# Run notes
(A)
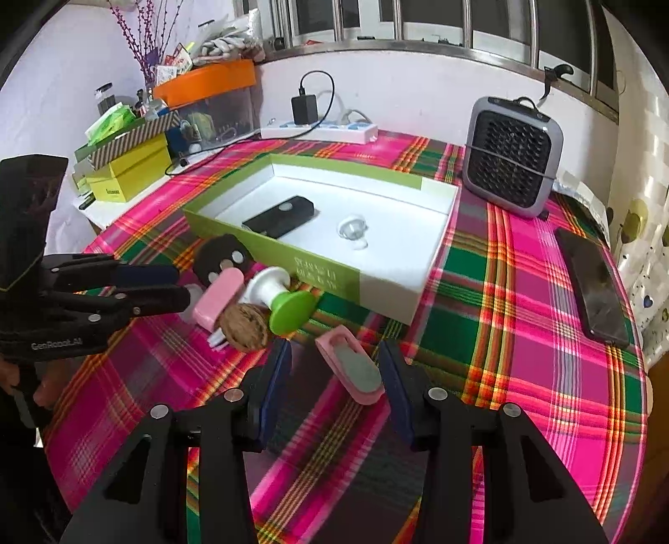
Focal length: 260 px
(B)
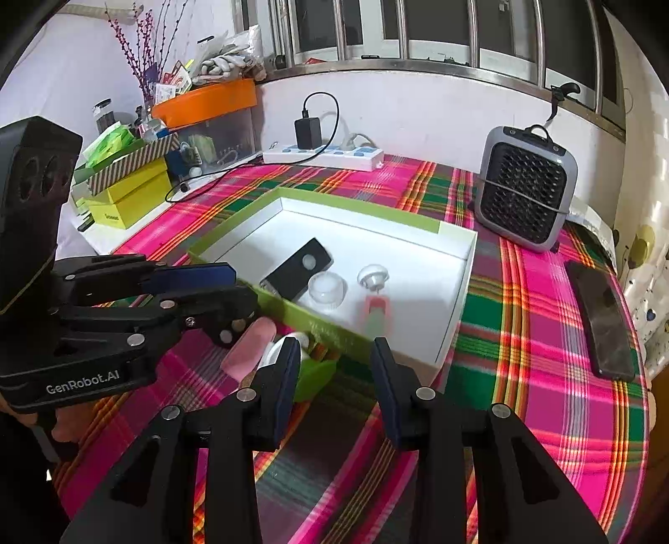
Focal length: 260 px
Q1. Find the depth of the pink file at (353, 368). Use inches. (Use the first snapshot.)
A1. approx. 5 inches

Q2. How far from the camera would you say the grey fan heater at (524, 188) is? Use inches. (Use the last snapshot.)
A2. approx. 8 inches

